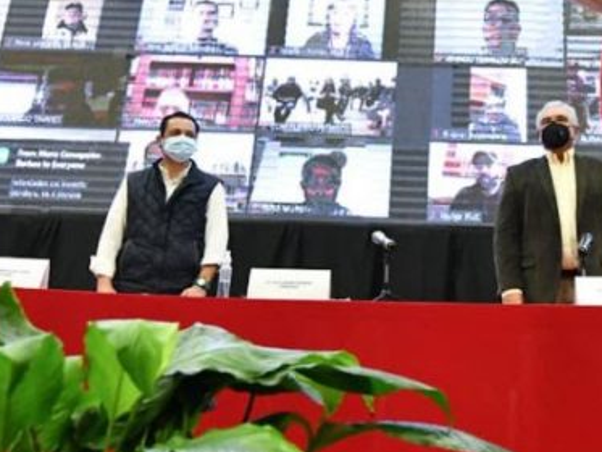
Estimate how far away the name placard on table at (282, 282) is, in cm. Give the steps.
Edge pixels: (247, 283), (331, 285)
Physical size ≈ 25.9 cm
Size in the image = √((331 − 247)² + (285 − 283)²) = 84 px
Focal length ≈ 820 px
Distance from the camera = focal length × physical size / size in the image = 820 × 25.9 / 84 = 252.8 cm
